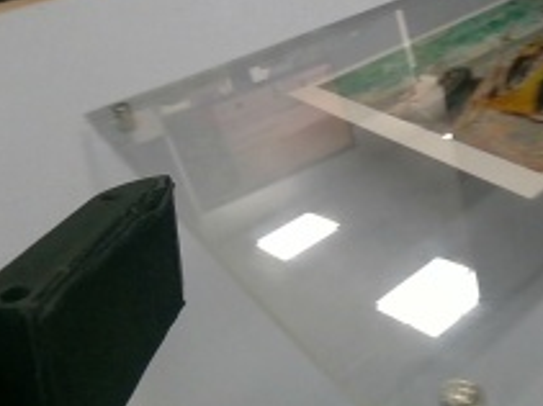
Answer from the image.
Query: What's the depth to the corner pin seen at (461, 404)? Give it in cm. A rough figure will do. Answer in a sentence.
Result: From the lens, the corner pin seen at (461, 404) is about 11 cm away.
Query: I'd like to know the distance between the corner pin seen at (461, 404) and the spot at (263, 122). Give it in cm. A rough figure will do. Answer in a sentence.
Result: The actual distance between the corner pin seen at (461, 404) and the spot at (263, 122) is close to 20 cm.
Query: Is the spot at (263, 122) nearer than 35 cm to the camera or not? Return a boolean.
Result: True
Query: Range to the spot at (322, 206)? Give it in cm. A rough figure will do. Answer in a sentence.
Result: Measured from the camera, the spot at (322, 206) is 24 cm away.
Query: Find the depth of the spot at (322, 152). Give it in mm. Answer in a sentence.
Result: Looking through the camera, the spot at (322, 152) is about 261 mm away.
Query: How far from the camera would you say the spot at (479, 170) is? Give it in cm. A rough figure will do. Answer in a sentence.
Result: From the viewpoint of this photo, the spot at (479, 170) is 17 cm away.
